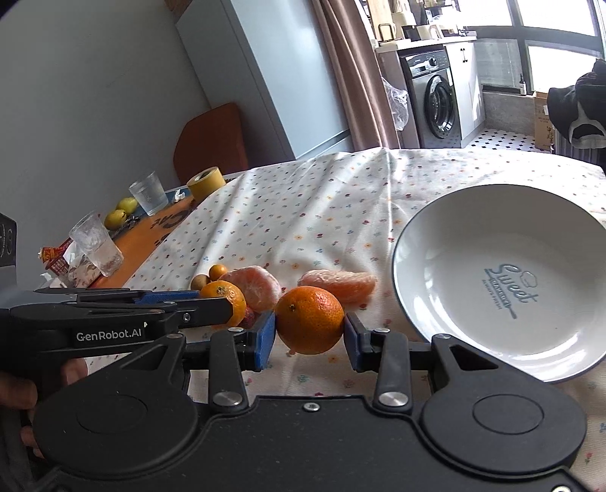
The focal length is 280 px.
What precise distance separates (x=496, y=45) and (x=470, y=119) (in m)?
0.859

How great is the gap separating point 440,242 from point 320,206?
18.4cm

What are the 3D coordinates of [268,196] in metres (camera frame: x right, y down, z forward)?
(-0.074, -0.092, 0.478)

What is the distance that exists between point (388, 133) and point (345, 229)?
109.9cm

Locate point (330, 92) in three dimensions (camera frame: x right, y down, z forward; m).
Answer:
(0.079, -0.662, 1.056)

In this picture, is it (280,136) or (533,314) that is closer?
(533,314)

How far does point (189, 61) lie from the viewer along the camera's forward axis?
1.092 meters

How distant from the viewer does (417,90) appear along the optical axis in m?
1.350

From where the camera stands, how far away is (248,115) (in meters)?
1.059

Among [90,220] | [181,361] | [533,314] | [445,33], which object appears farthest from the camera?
[445,33]

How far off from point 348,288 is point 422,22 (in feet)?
9.202

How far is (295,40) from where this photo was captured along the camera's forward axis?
2.873 feet

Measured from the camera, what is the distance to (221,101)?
113.6cm

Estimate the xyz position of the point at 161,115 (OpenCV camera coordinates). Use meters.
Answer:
(-0.724, -0.655, 1.119)

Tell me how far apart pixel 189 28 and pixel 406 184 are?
127.9cm

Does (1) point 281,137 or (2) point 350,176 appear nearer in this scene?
(2) point 350,176

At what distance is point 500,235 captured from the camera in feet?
0.748

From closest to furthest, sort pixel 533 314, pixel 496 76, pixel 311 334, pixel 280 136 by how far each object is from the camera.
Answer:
pixel 311 334 → pixel 533 314 → pixel 280 136 → pixel 496 76

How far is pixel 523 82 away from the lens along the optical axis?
1.582 meters

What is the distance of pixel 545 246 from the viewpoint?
0.195 m

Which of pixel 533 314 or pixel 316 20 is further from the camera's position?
pixel 316 20

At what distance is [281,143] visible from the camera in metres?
1.035

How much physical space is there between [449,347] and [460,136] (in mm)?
2206
